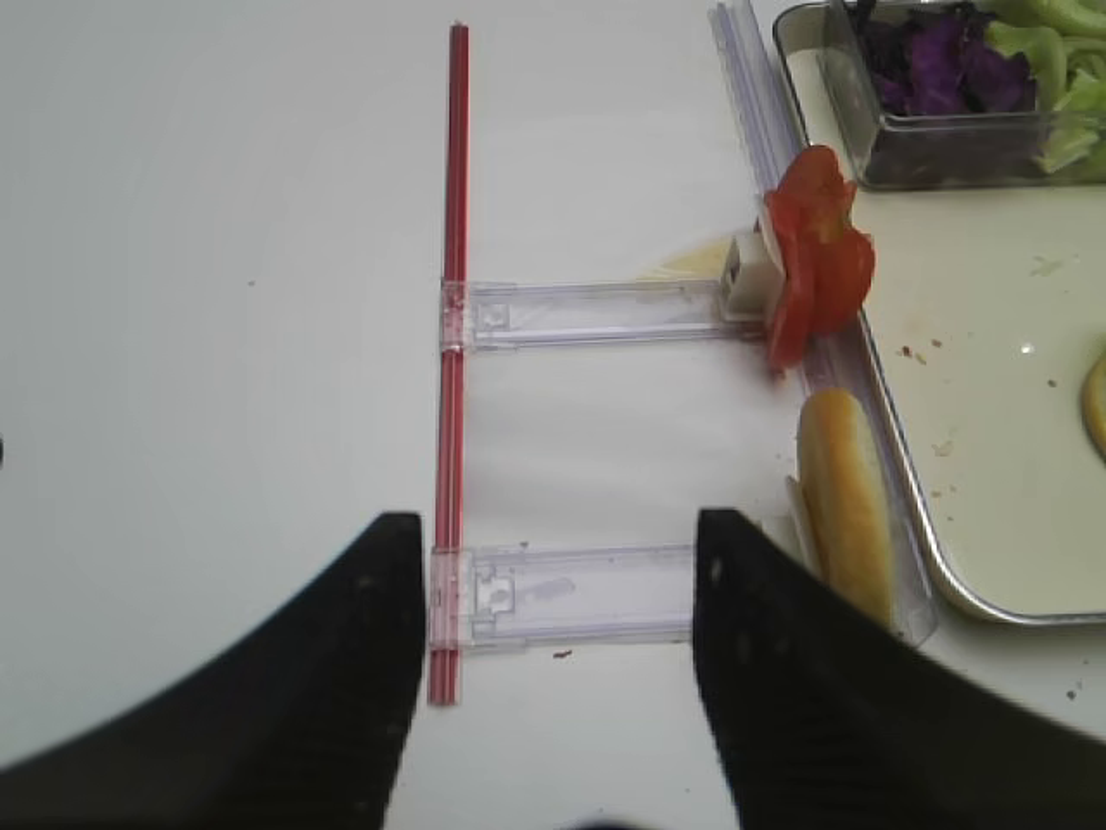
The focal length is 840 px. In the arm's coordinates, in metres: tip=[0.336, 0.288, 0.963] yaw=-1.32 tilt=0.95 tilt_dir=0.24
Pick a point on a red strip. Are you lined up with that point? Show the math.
Red strip: pixel (443, 687)
Where the gripper would land if lowered straight down: (545, 784)
Error right in the picture ≈ -0.038 m
Error up in the picture ≈ 0.032 m
Picture right, in the arm's axes = (cos(yaw), sin(yaw)) = (cos(-1.32), sin(-1.32)) = (0.248, -0.969)
Picture up, in the arm's axes = (-sin(yaw), cos(yaw)) = (0.969, 0.248)
Move = error right × picture right + error up × picture up = -0.038 × (0.248, -0.969) + 0.032 × (0.969, 0.248) = (0.022, 0.045) m
Target = tip + move = (0.336, 0.288) + (0.022, 0.045) = (0.358, 0.333) m
Distance to move = √(0.022² + 0.045²) = 0.050 m
Lined up (within 0.02 m)? 0.050 ≥ 0.02, so no
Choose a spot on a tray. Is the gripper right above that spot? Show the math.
Tray: pixel (985, 310)
Where the gripper would land if lowered straight down: (545, 784)
Error right in the picture ≈ 0.209 m
Error up in the picture ≈ 0.203 m
Picture right, in the arm's axes = (cos(yaw), sin(yaw)) = (cos(-1.32), sin(-1.32)) = (0.248, -0.969)
Picture up, in the arm's axes = (-sin(yaw), cos(yaw)) = (0.969, 0.248)
Move = error right × picture right + error up × picture up = 0.209 × (0.248, -0.969) + 0.203 × (0.969, 0.248) = (0.249, -0.152) m
Target = tip + move = (0.336, 0.288) + (0.249, -0.152) = (0.585, 0.136) m
Distance to move = √(0.249² + (-0.152)²) = 0.292 m
Lined up (within 0.02 m)? 0.292 ≥ 0.02, so no
